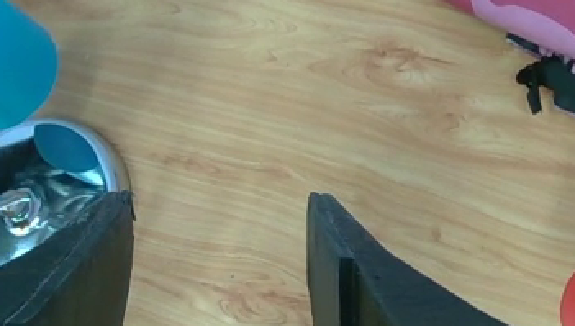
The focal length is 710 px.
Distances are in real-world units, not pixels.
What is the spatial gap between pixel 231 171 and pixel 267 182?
2.7 centimetres

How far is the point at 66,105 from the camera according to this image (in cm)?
53.3

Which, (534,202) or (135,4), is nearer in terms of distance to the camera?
(534,202)

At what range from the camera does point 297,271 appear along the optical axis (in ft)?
1.530

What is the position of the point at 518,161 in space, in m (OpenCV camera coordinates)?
(0.146, -0.002, 0.457)

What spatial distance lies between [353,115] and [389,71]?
4.0cm

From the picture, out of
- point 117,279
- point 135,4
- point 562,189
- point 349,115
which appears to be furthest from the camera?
point 135,4

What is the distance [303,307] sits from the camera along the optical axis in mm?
460

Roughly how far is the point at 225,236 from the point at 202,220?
0.021 metres

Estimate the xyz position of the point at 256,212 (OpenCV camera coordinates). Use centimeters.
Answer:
(-2.2, 3.3, 48.2)

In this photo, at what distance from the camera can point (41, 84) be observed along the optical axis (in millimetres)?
428

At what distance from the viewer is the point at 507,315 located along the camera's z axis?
435mm

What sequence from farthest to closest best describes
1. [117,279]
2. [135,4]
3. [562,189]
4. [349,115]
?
[135,4] → [349,115] → [562,189] → [117,279]

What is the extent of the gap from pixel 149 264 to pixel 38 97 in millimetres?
139

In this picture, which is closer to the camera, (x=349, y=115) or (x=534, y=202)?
(x=534, y=202)

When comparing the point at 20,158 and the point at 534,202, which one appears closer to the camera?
the point at 534,202

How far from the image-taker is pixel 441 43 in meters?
0.487

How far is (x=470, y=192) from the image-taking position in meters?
0.458

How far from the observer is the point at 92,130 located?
1.673 feet

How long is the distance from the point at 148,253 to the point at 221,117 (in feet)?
0.357

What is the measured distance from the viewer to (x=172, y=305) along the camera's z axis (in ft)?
1.563

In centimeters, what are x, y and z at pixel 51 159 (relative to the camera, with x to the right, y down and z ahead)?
(-17.0, -0.2, 50.0)

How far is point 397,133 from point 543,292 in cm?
13.2
